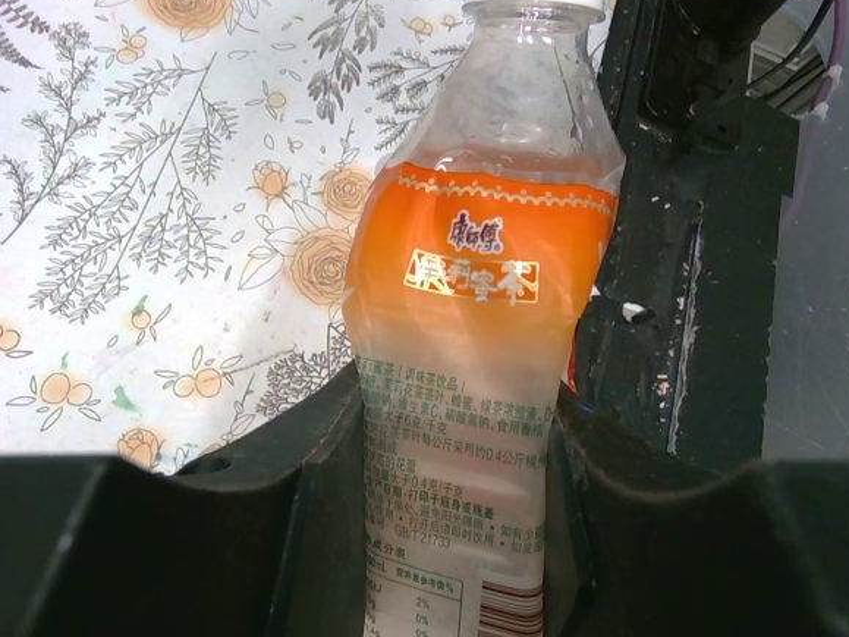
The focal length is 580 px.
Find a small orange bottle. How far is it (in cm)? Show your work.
Pixel: (484, 234)
Endpoints: (350, 261), (586, 302)
Apparent size = √((586 - 350)² + (302 - 261)²) = 240 px
Actual size ≈ 4.3 cm
Depth = focal length × actual size / apparent size = 580 × 4.3 / 240 = 10.4 cm
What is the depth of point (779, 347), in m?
0.337
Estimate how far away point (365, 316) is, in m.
0.102
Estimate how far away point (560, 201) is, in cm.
9.9
